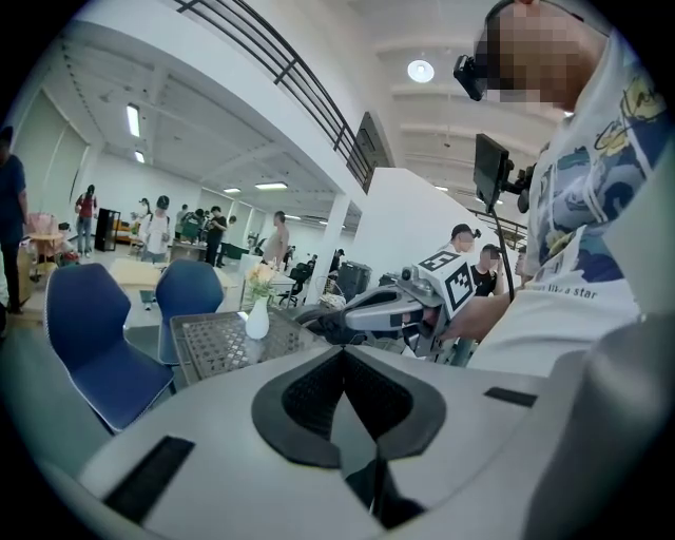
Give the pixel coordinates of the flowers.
(262,282)
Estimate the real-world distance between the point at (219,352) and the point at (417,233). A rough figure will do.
Best guess: 365 centimetres.
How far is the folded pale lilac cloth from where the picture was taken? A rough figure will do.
I don't see the folded pale lilac cloth anywhere in the frame.
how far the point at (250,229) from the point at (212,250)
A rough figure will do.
Just about 199 centimetres.
